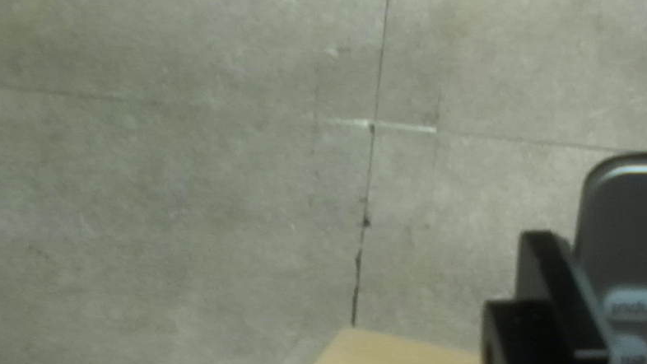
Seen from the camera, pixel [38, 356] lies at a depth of 15in.
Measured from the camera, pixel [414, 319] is 14in away.
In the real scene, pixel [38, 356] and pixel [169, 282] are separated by 3in, point to point.
